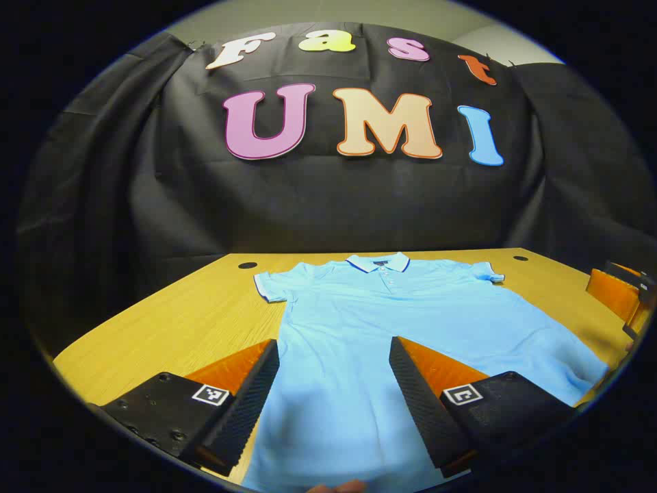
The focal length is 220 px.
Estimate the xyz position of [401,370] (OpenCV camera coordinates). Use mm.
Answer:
(45, 88, 111)

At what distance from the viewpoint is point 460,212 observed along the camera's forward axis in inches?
24.09

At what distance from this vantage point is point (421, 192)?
60.5cm

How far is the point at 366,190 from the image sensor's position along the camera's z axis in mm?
616

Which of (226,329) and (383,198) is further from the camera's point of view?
(383,198)

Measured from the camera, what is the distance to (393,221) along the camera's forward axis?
2.094 ft

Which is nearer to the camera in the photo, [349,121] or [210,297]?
[210,297]

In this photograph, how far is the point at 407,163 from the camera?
58.3 centimetres

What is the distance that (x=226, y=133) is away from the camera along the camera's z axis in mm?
571

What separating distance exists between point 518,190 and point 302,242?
0.83m

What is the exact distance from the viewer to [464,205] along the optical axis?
1.980 ft

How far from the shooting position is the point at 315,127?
566mm

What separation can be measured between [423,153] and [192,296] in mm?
738

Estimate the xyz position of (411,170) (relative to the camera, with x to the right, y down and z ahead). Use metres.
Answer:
(0.247, -0.262, 0.588)

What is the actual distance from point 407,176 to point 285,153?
37.2 centimetres

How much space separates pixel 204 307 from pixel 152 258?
54.5cm

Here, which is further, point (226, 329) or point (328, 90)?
point (328, 90)
